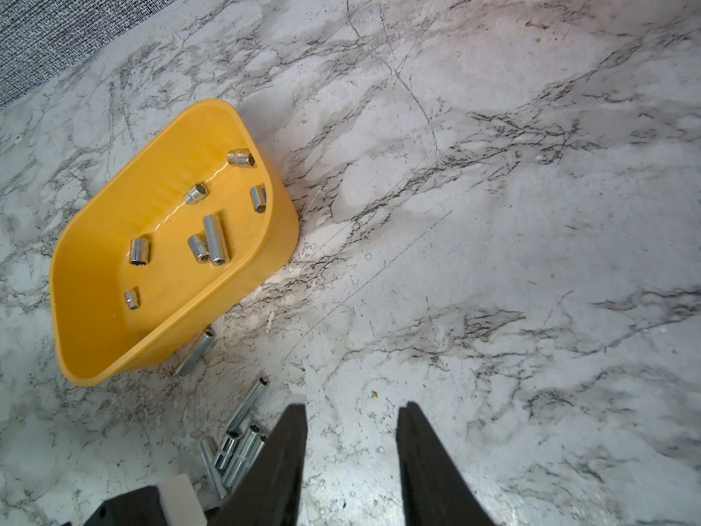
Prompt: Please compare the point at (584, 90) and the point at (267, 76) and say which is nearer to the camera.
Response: point at (584, 90)

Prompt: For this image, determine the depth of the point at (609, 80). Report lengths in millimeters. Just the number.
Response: 214

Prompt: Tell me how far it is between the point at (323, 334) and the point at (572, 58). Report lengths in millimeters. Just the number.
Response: 286

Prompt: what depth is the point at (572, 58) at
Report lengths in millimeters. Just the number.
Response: 226

